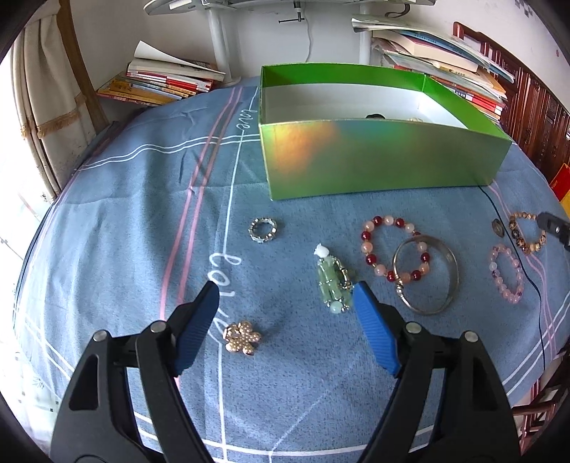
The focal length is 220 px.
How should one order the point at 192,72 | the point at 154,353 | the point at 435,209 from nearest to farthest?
the point at 154,353 < the point at 435,209 < the point at 192,72

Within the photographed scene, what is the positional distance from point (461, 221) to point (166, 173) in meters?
0.327

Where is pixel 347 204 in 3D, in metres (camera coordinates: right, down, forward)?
(0.054, -0.019, 0.182)

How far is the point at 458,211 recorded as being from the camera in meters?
0.168

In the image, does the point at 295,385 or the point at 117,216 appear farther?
the point at 117,216

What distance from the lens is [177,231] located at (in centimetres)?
17.8

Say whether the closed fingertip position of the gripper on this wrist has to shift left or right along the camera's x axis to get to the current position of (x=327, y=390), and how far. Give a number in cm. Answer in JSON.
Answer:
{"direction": "right", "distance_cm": 2.5}

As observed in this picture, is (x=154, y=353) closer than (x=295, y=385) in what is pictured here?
Yes

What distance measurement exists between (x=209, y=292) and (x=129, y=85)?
0.537 m

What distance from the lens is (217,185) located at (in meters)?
0.210

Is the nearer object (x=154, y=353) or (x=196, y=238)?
(x=154, y=353)

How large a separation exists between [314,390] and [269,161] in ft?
0.506

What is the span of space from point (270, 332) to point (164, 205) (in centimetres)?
16.1

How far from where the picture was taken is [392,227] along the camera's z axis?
0.165 m

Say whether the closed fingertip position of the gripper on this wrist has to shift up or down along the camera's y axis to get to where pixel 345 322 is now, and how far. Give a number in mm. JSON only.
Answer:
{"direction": "down", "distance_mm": 26}

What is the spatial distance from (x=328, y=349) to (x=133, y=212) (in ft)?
0.747

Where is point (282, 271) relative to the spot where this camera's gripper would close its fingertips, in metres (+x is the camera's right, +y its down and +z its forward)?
(-0.001, -0.003, 0.020)

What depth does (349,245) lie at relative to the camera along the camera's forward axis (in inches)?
6.24

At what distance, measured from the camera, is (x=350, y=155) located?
0.500 feet

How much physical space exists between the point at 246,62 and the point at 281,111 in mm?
332

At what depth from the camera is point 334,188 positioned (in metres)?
0.181

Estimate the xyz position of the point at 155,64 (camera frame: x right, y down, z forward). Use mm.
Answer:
(-256, -321, 288)

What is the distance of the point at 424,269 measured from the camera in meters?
0.135

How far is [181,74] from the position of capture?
343mm

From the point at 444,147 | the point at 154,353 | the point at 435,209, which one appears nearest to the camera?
the point at 154,353

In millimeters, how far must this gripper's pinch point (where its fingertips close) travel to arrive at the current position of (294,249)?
35

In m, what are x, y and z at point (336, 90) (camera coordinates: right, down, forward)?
(0.079, -0.207, 0.281)
